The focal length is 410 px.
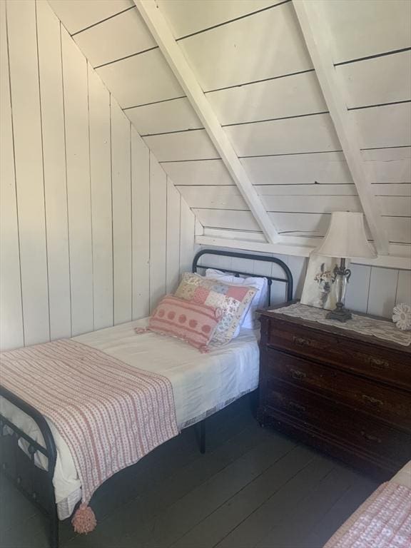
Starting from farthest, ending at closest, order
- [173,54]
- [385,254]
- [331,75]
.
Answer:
[385,254] → [173,54] → [331,75]

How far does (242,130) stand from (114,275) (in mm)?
1247

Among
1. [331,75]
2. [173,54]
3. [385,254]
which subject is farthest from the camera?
[385,254]

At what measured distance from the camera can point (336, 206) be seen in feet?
7.29

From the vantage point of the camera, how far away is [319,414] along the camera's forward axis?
2.16 metres

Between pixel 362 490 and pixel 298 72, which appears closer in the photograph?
pixel 298 72

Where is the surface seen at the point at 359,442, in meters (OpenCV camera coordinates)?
(0.76, 0.84, 2.02)

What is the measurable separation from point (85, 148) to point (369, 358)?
1.95m

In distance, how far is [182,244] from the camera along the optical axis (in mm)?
3094

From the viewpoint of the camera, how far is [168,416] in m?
1.90

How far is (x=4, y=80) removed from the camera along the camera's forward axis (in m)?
2.05

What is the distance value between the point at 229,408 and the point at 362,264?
1254mm

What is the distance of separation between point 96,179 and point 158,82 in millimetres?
709

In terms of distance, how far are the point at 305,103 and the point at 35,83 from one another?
4.69ft

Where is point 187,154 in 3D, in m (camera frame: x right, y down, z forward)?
(-0.11, -0.75, 2.54)

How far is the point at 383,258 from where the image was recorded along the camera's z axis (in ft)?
7.25

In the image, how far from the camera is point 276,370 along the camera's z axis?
92.0 inches

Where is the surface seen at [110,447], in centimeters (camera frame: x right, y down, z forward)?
(-39, 70, 165)

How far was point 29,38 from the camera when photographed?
211 cm

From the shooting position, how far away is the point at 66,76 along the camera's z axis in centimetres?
228

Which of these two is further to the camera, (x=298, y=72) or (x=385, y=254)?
(x=385, y=254)

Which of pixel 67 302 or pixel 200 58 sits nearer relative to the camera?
pixel 200 58

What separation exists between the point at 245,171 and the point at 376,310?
1100mm
